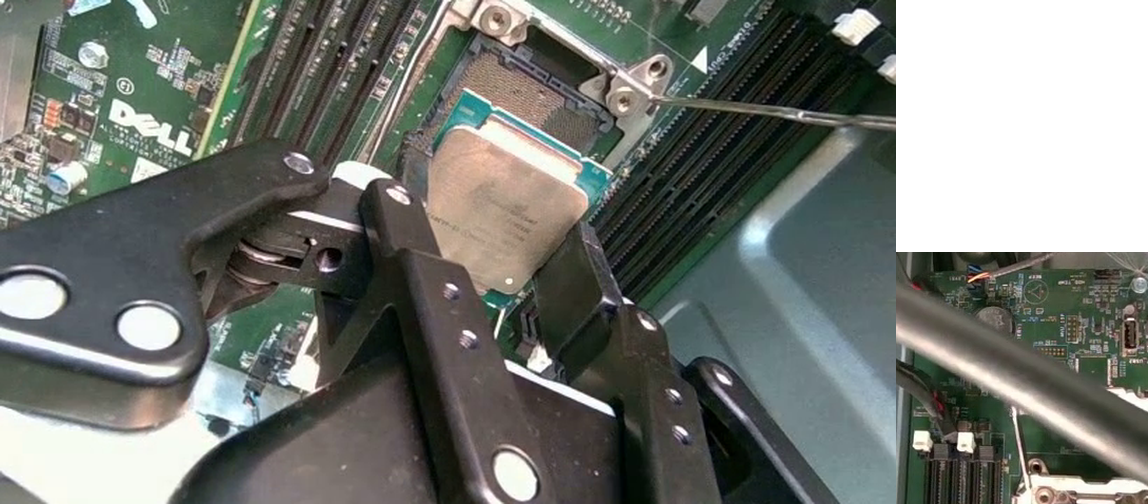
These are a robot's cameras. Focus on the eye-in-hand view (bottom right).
Question: Is distance camera to the spot at pixel <945, 452> smaller than 8.8 centimetres? Format: JSON
Answer: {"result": false}

Question: How far is the spot at pixel <1124, 276> from where the picture was taken in centimeters? Format: JSON
Answer: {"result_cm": 19.8}

Question: So how far away from us is the spot at pixel <985, 456> in this picture in centimeters? Format: JSON
Answer: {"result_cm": 19.0}

Question: What's the spatial distance between the spot at pixel <1085, 307> and the spot at pixel <945, 452> in centimeters? Format: JSON
Answer: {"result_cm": 9.4}

Question: Say how far the spot at pixel <1081, 361> is from the spot at pixel <1071, 363>. [centimeters] Format: JSON
Answer: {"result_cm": 0.5}

Question: At what distance from the camera does the spot at pixel <1081, 361> appear in centimeters? Format: JSON
Answer: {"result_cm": 19.8}

Question: Estimate how far from the lens the spot at pixel <946, 375> is. [centimeters] Format: JSON
Answer: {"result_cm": 20.8}

